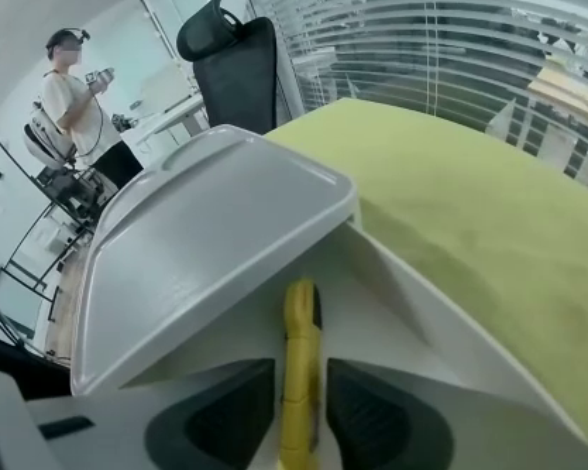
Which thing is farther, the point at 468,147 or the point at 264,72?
the point at 264,72

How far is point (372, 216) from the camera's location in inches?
7.54

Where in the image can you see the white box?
(413,322)

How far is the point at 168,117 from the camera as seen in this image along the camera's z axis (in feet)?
3.020

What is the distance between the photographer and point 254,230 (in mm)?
106

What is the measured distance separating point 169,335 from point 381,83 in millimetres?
511

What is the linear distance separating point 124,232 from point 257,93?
60.9cm

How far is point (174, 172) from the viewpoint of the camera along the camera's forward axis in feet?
0.603

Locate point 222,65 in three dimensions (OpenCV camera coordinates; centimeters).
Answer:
(-24.0, -56.8, 60.4)

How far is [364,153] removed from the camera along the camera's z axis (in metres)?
0.263

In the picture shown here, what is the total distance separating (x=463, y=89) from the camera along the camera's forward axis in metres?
0.241

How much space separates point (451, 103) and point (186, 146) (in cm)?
39.8

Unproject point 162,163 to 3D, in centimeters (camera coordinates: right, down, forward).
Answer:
(-14.9, -8.4, 22.0)

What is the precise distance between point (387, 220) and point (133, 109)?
3552mm

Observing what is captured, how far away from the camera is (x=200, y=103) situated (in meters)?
0.932

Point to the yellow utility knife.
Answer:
(296,463)

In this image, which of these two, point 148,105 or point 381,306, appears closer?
point 381,306

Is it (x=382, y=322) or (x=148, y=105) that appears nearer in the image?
(x=382, y=322)

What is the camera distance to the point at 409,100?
0.340m
